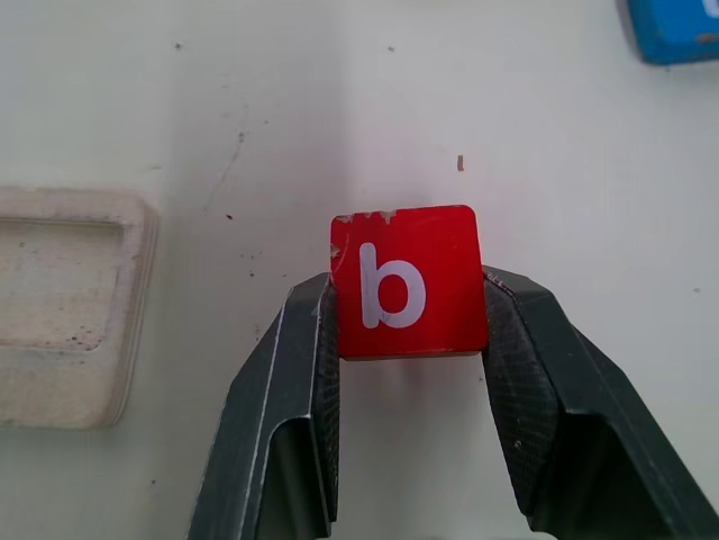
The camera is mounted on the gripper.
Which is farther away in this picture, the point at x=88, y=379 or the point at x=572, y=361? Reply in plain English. Measured from the camera, the farther of the point at x=88, y=379 and the point at x=572, y=361 is the point at x=88, y=379.
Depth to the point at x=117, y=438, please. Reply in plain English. Along the camera's viewing axis, the point at x=117, y=438 is 10.7 centimeters out.
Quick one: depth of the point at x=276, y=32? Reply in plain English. The depth of the point at x=276, y=32 is 13.4 centimeters.
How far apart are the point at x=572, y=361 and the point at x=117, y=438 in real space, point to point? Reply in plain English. The point at x=572, y=361 and the point at x=117, y=438 sit about 10.3 centimeters from each other.
